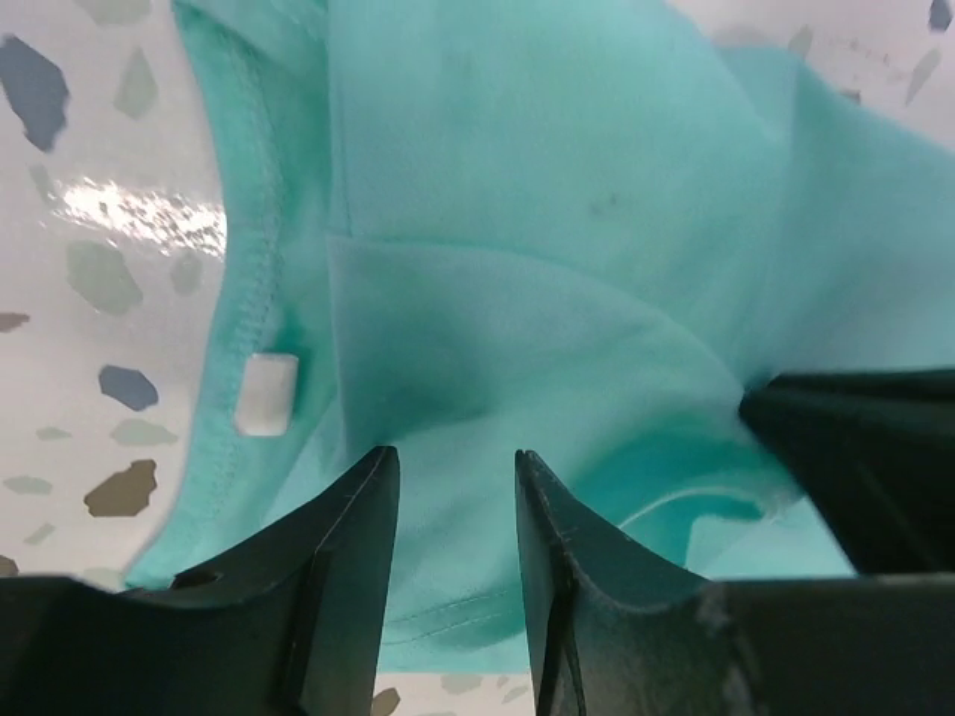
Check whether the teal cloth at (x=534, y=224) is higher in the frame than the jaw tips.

Yes.

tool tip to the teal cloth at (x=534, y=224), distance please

My estimate: 0.064 m.

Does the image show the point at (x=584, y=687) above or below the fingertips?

In the image, the point at (x=584, y=687) is below the fingertips.

